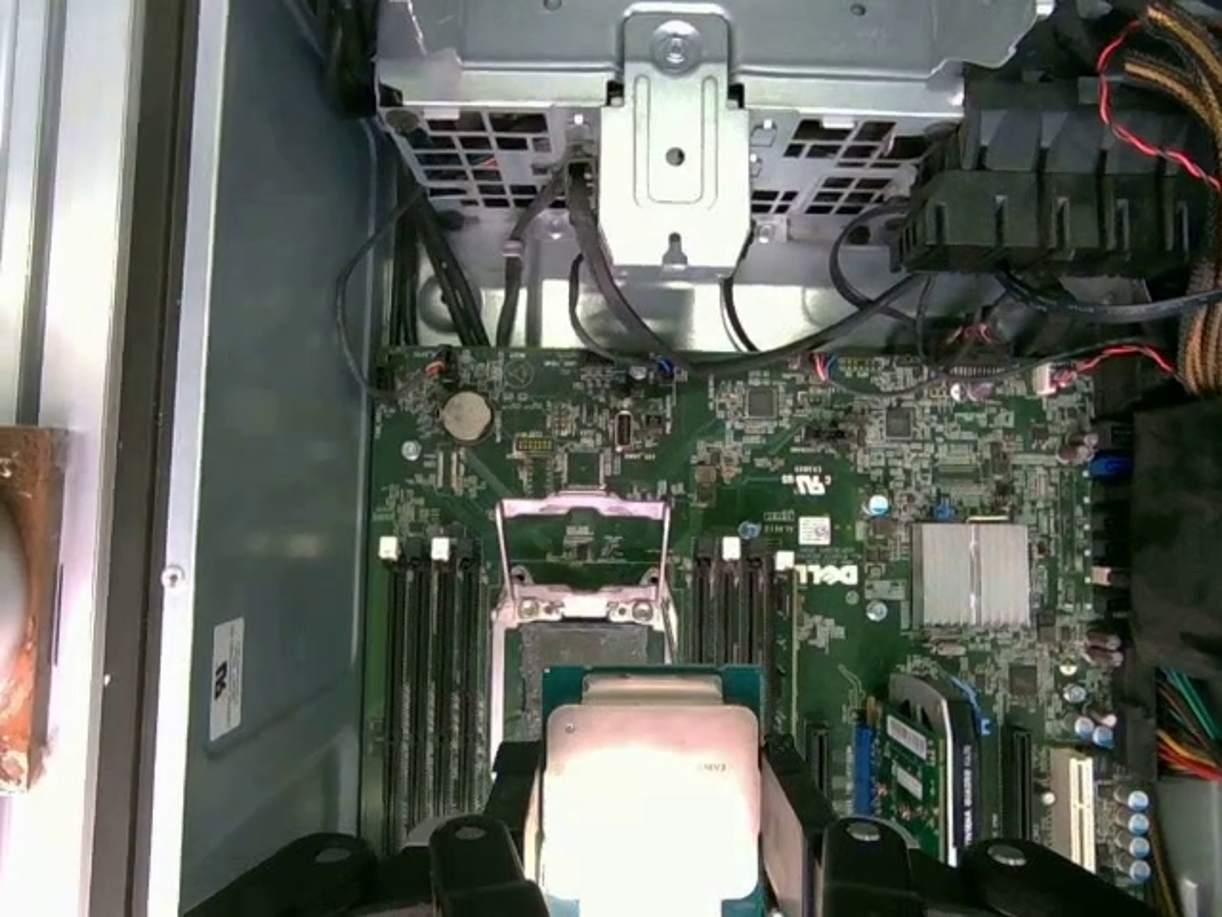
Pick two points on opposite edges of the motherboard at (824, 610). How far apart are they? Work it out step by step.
Real size: about 30.2 cm
Edges: (368, 587), (1096, 625)
Size in pixels = sqrt((1096 - 368)^2 + (625 - 587)^2) = 729 px
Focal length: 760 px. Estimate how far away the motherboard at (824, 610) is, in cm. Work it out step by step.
Distance from the camera = focal length * real size / size in pixels = 760 * 30.2 / 729 = 31.5 cm
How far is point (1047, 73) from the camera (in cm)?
24.8
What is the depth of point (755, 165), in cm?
28.1
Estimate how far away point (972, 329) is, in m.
0.31
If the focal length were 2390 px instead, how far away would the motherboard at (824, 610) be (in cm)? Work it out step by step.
Distance from the camera = focal length * real size / size in pixels = 2390 * 30.2 / 729 = 99.0 cm
